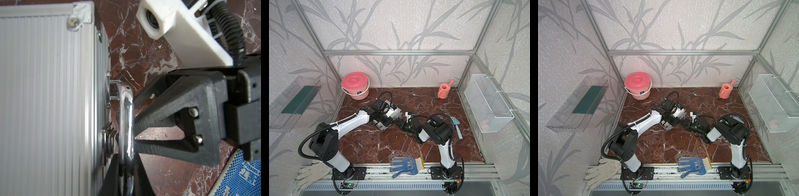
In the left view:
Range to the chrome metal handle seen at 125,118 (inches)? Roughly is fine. About 3 in.
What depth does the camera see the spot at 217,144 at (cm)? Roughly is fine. It's roughly 8 cm from the lens.
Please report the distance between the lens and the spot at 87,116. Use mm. 70 mm.
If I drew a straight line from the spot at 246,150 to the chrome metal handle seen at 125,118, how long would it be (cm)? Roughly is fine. roughly 9 cm
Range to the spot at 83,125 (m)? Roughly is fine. About 0.07 m.
